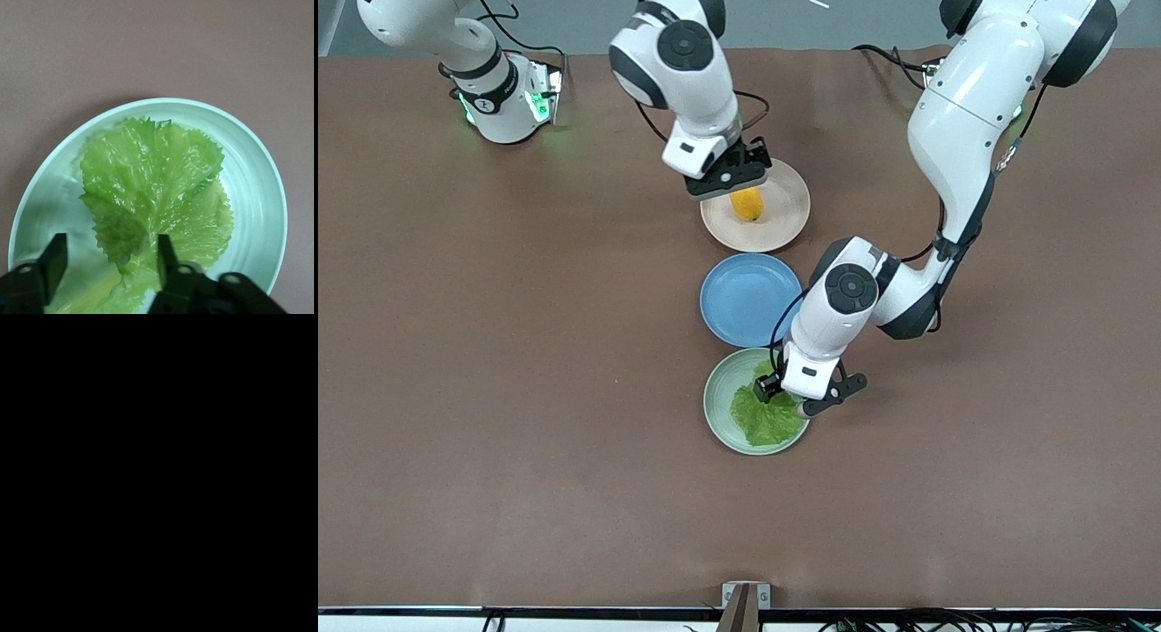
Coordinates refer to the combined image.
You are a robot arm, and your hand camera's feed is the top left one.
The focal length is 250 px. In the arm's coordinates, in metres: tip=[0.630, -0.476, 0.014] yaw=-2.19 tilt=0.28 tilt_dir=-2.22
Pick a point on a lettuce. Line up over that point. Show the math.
Lettuce: at (158, 183)
Spot straight below the gripper: (111, 255)
Gap right in the picture ≈ 0.029 m
Gap up in the picture ≈ 0.047 m
Picture right, in the arm's axes = (cos(yaw), sin(yaw)) = (cos(-2.19), sin(-2.19)) = (-0.580, -0.814)
Picture up, in the arm's axes = (-sin(yaw), cos(yaw)) = (0.814, -0.580)
Move = gap right · picture right + gap up · picture up = 0.029 · (-0.580, -0.814) + 0.047 · (0.814, -0.580) = (0.021, -0.051) m
Target = tip + move = (0.630, -0.476) + (0.021, -0.051) = (0.651, -0.527) m
Distance to move = √(0.021² + (-0.051)²) = 0.055 m
Lined up to begin with (within 0.02 m)? 0.055 ≥ 0.02, so no
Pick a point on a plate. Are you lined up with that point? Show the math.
Plate: at (44, 196)
Spot straight below the gripper: (111, 255)
Gap right in the picture ≈ -0.040 m
Gap up in the picture ≈ 0.042 m
Picture right, in the arm's axes = (cos(yaw), sin(yaw)) = (cos(-2.19), sin(-2.19)) = (-0.580, -0.814)
Picture up, in the arm's axes = (-sin(yaw), cos(yaw)) = (0.814, -0.580)
Move = gap right · picture right + gap up · picture up = -0.040 · (-0.580, -0.814) + 0.042 · (0.814, -0.580) = (0.057, 0.008) m
Target = tip + move = (0.630, -0.476) + (0.057, 0.008) = (0.687, -0.468) m
Distance to move = √(0.057² + 0.008²) = 0.058 m
Lined up (within 0.02 m)? 0.058 ≥ 0.02, so no
